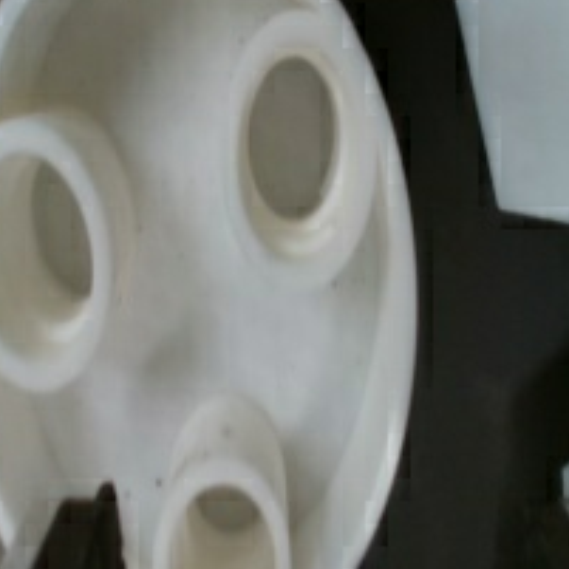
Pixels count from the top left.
> What's the camera depth reading for point (457, 191)?
About 12.8 centimetres.
> Is the camera more than 7.5 centimetres away from point (513, 111)? True or false?
True.
> Please tell me the depth of point (329, 502) as seen from the camera.
About 12.1 centimetres.
> Range to point (417, 377)?
About 13.6 centimetres.
> camera to point (375, 516) distance pls
About 10.4 centimetres.
> Can you tell how far point (363, 38) is from the camera?
About 11.9 centimetres.
> How far from the camera would you say point (326, 128) is?
About 11.6 centimetres.
> What distance separates point (329, 502) from point (326, 128)?
About 5.6 centimetres.
